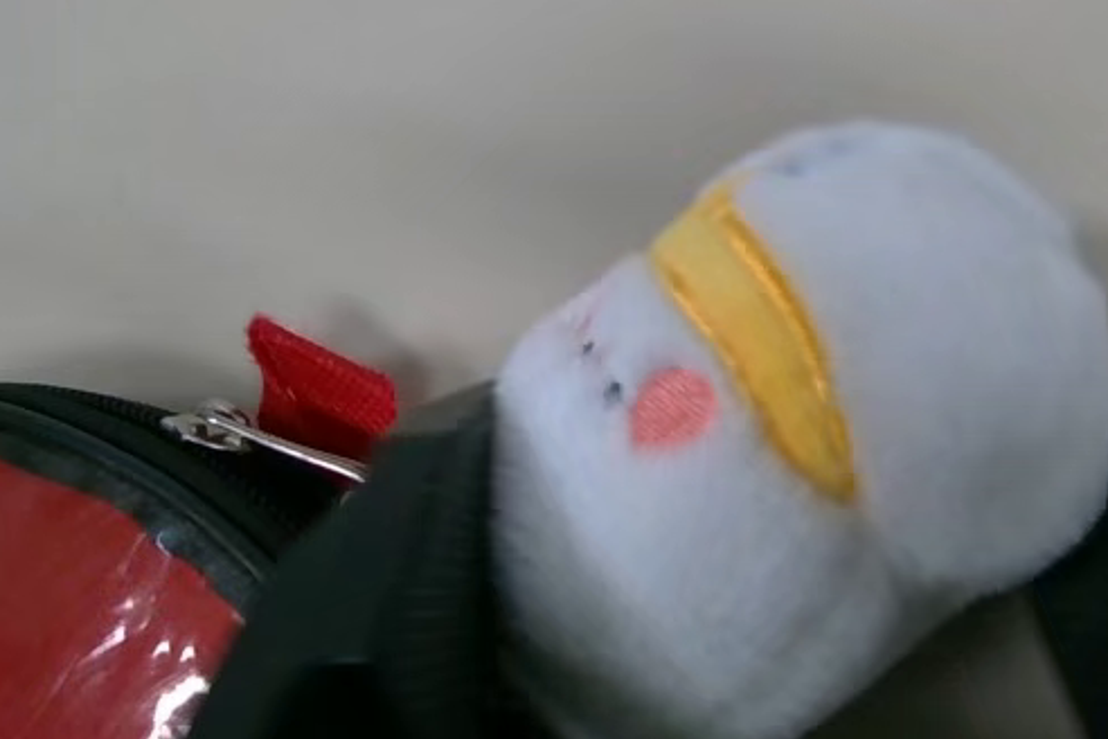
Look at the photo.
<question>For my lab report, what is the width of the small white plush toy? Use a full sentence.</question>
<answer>The width across the small white plush toy works out to 4.1 centimetres.</answer>
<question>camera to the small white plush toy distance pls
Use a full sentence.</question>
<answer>From the viewpoint of this photo, the small white plush toy is 6.8 centimetres away.</answer>
